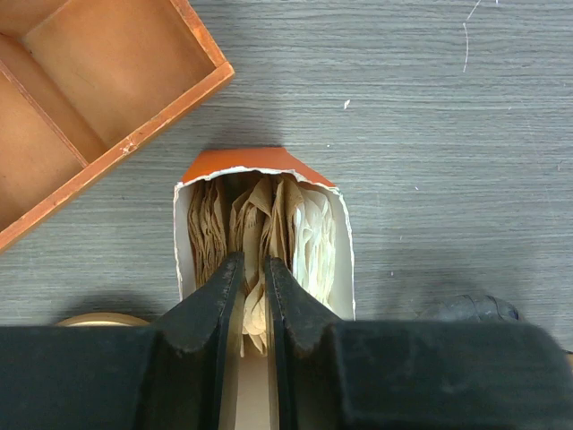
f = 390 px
Input: Compute the depth of the point at (x=527, y=74) in camera coordinates. Give it in centimetres. Tell me briefly.
Output: It's 26.5 centimeters away.
Input: Could you figure out which of the point at (x=99, y=192) and the point at (x=411, y=307) is farther away? Tell me briefly.
Output: I'd go with the point at (x=411, y=307).
Input: Work out how far the point at (x=72, y=107) is from the camera's viewpoint. Give it in centimetres. Tell me briefly.
Output: Approximately 21.5 centimeters.
Input: Tell me how far it is between the point at (x=445, y=174) and the point at (x=477, y=312). Give it in centimetres. Tell me briefly.
Output: Around 9.6 centimeters, point to point.
